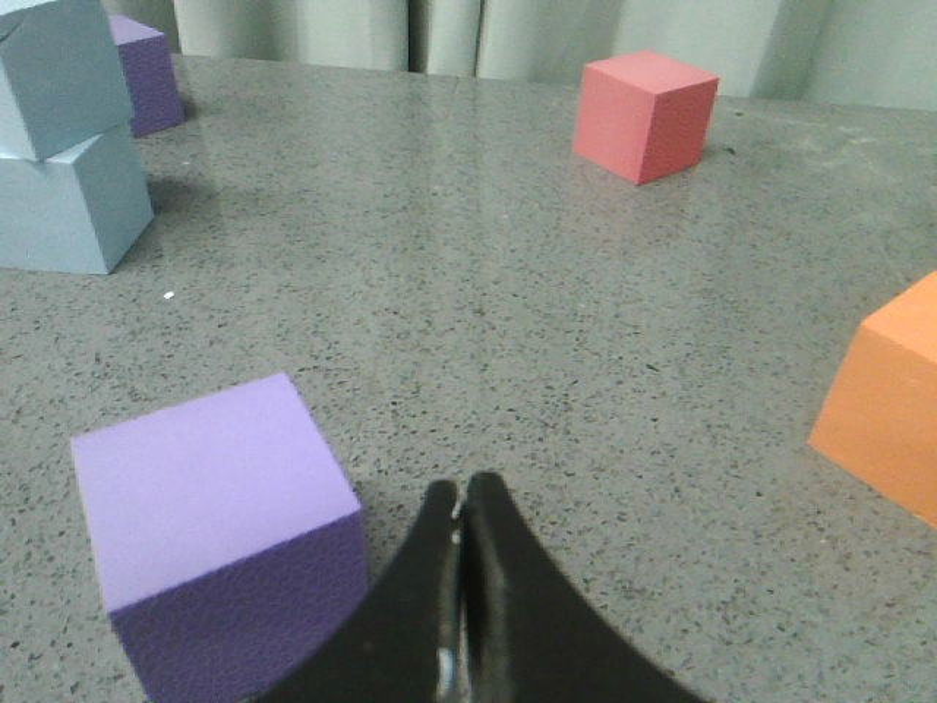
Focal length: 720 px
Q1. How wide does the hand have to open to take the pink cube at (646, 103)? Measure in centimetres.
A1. I'd put it at 8.3 cm.

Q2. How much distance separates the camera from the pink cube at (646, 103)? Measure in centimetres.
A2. Roughly 43.7 cm.

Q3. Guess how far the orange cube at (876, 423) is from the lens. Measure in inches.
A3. Close to 10.4 in.

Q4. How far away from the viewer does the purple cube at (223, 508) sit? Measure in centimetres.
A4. Depth: 18.2 cm.

